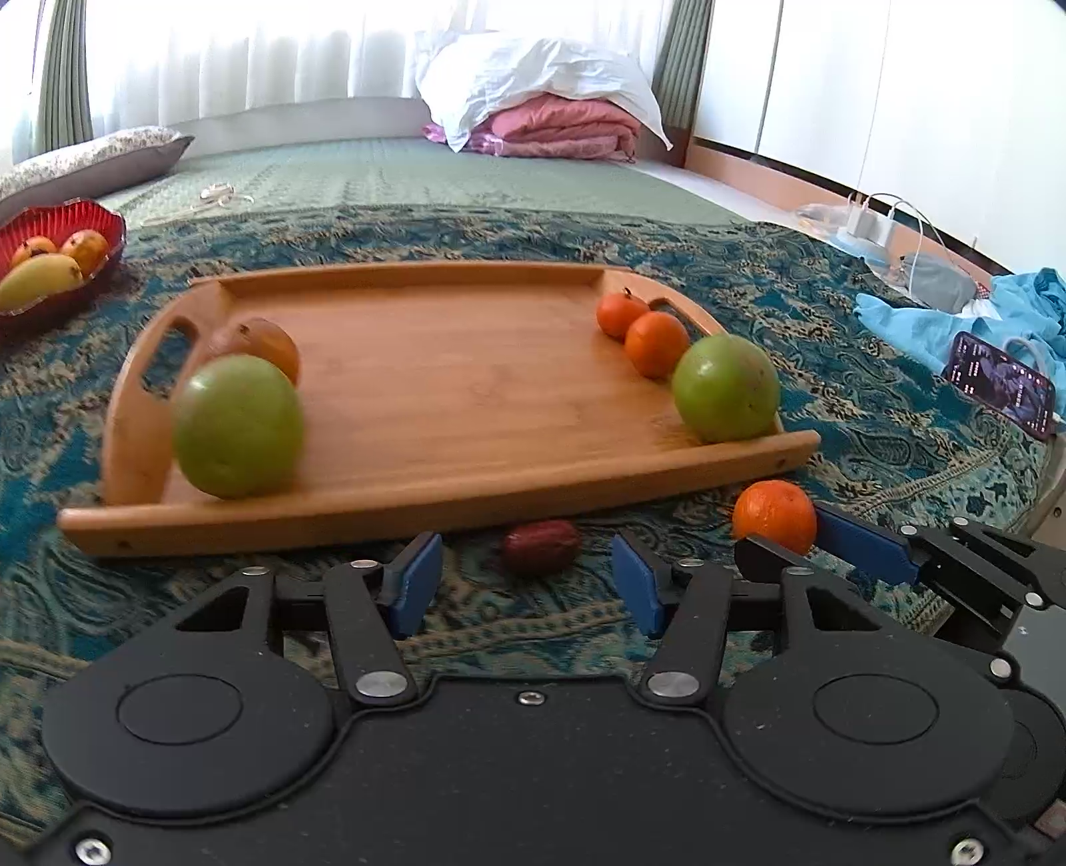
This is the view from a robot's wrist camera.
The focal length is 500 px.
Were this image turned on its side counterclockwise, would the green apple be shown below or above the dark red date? Above
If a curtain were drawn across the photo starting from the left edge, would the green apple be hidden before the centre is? No
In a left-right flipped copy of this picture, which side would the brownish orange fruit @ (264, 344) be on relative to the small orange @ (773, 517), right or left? Right
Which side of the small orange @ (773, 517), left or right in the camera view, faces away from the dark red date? Right
